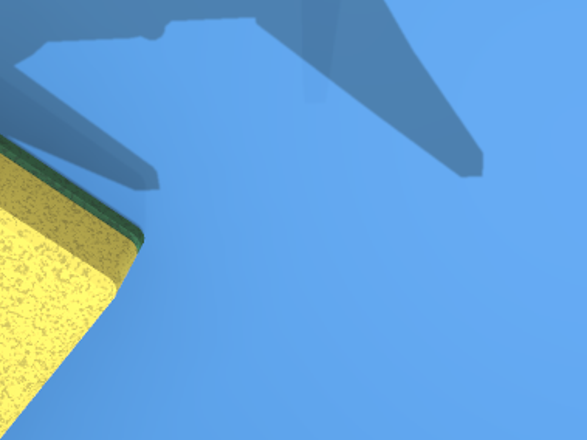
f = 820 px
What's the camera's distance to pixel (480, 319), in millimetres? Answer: About 210 millimetres
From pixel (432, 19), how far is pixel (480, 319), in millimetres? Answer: About 79 millimetres
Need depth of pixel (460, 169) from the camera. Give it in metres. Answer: About 0.192 metres
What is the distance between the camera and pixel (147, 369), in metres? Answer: About 0.225 metres
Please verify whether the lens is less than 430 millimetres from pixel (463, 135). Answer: Yep
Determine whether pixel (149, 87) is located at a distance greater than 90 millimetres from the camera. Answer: Yep
